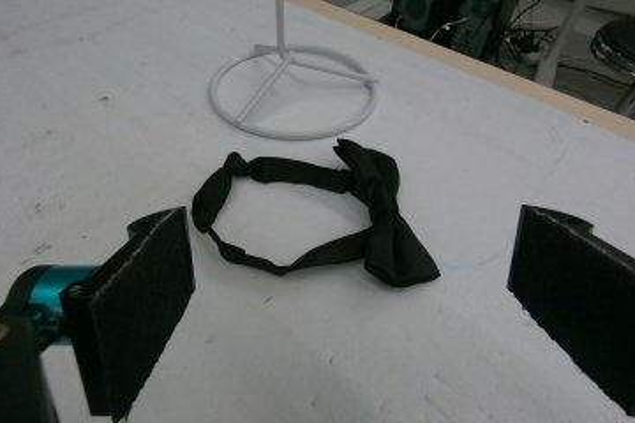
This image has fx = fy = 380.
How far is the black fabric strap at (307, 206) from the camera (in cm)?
21.2
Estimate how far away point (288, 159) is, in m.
0.239
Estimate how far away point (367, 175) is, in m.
0.223
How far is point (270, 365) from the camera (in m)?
0.171
